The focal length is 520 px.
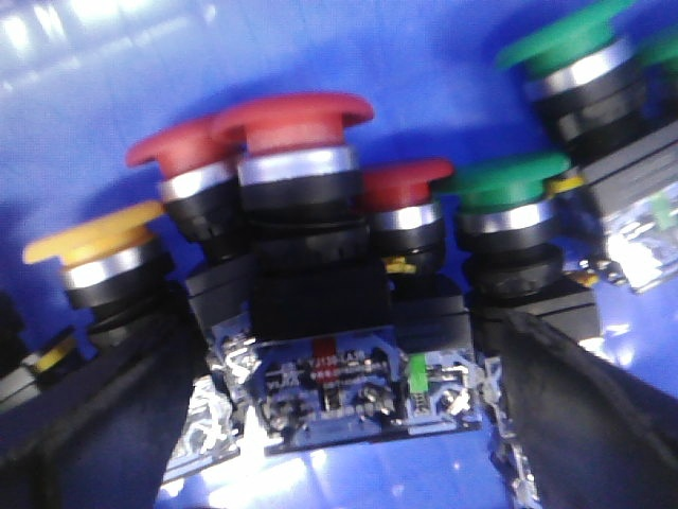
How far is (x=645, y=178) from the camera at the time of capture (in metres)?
0.142

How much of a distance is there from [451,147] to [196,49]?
0.276 ft

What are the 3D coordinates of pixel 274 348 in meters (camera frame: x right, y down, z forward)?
(-0.014, 0.026, 0.115)

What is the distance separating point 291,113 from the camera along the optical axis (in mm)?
113

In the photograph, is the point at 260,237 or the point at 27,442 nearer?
the point at 27,442

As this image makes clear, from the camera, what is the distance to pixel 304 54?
161 millimetres

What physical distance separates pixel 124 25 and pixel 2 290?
87 mm

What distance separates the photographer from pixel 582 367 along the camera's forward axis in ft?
0.268

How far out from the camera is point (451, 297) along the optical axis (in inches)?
5.65

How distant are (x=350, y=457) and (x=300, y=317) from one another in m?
0.084

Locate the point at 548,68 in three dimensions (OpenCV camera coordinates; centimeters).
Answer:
(5.7, -4.4, 14.3)

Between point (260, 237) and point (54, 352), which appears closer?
point (260, 237)

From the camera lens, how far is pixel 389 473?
0.176 meters

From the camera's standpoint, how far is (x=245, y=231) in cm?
14.2

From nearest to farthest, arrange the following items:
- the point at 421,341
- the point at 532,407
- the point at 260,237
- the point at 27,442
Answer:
1. the point at 27,442
2. the point at 532,407
3. the point at 260,237
4. the point at 421,341

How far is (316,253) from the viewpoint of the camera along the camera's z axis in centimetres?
11.7

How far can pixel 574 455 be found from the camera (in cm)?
8.4

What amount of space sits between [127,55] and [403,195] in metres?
0.094

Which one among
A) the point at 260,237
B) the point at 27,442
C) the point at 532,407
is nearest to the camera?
the point at 27,442

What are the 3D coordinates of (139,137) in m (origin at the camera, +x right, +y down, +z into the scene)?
(-0.061, -0.029, 0.160)

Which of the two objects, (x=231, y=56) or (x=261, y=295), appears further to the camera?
(x=231, y=56)

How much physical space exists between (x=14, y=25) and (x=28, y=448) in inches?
5.56
